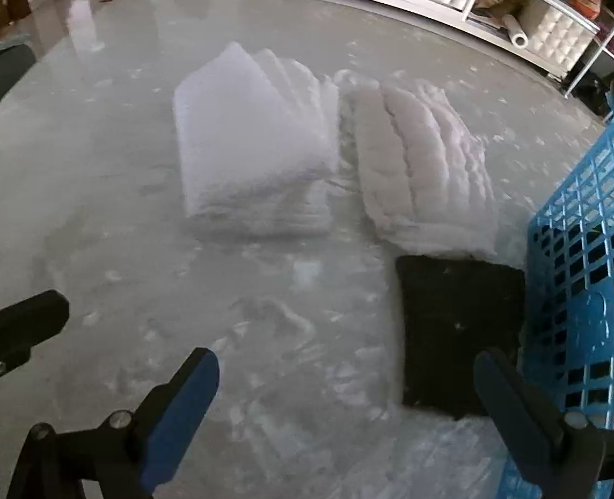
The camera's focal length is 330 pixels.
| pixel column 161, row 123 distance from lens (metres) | 0.179 |
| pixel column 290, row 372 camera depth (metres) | 0.127 |
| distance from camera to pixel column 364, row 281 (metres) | 0.147 |
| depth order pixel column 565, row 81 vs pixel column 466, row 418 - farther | pixel column 565, row 81 |
